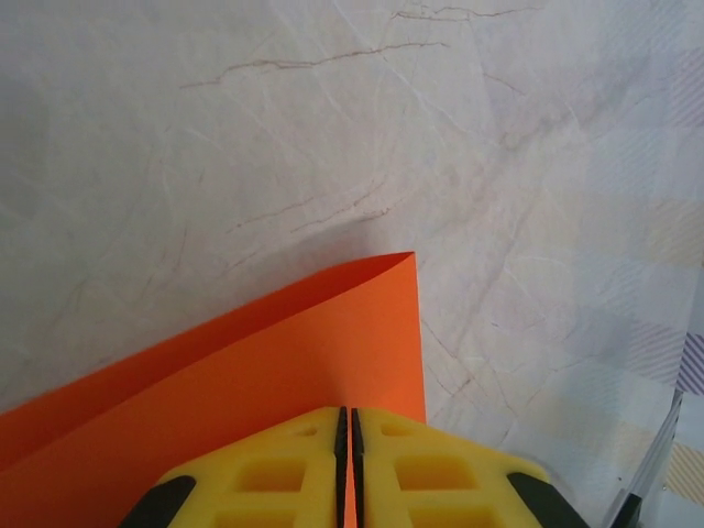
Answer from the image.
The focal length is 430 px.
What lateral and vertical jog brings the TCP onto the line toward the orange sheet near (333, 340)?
left: 0.3 centimetres, up: 1.7 centimetres
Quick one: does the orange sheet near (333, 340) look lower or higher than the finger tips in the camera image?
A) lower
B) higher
B) higher
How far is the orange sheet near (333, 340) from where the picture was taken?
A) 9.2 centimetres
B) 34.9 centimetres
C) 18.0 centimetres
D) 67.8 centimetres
A) 9.2 centimetres
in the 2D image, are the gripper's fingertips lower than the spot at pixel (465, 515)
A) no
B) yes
A) no
